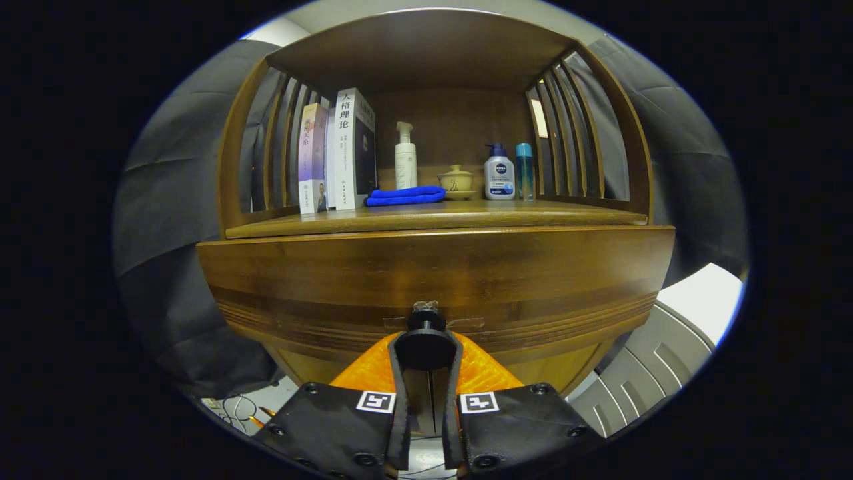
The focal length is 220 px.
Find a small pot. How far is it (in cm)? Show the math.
Position in the image: (454, 181)
Opposite edges: (438, 178), (472, 178)
Size in the image = 472 − 438 = 34 px
True size ≈ 7.1 cm
Depth = focal length × true size / size in the image = 220 × 7.1 / 34 = 45.9 cm
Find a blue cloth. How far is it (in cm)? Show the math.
Position in the image: (428, 194)
Opposite edges: (367, 198), (445, 193)
Size in the image = √((445 − 367)² + (198 − 193)²) = 78 px
True size ≈ 13.7 cm
Depth = focal length × true size / size in the image = 220 × 13.7 / 78 = 38.6 cm
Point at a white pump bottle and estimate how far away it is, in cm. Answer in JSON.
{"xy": [404, 149], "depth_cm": 39.7}
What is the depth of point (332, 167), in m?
0.341
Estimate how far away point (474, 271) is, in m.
0.157
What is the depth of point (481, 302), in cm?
16.4
